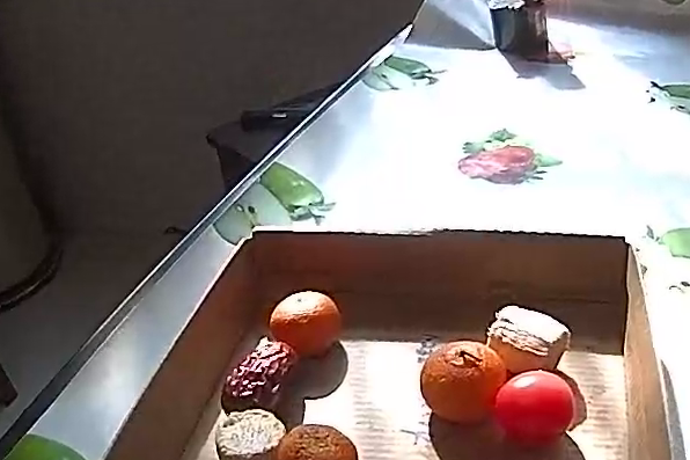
what move in the camera's directions, left/right, up/down and forward/back, gets the shallow cardboard tray at (x=647, y=418) to where the red tomato at (x=534, y=407) is?
Answer: left by 44 mm, up by 4 mm, forward by 11 mm
Is the 10 mm finger gap too small to fit the red tomato at (x=534, y=407)? (yes/no)
Answer: yes
